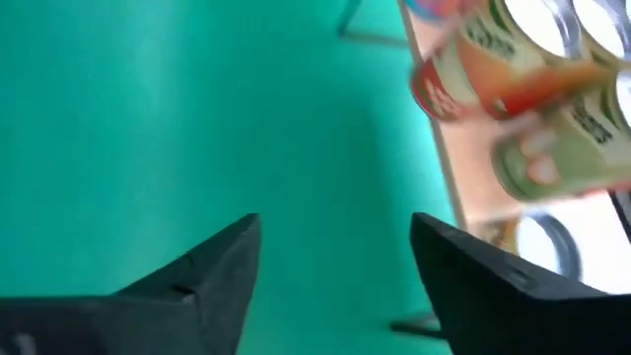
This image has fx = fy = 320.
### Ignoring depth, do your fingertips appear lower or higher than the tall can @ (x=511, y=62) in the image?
lower

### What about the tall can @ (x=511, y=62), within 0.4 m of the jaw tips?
yes

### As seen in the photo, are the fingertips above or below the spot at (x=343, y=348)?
above

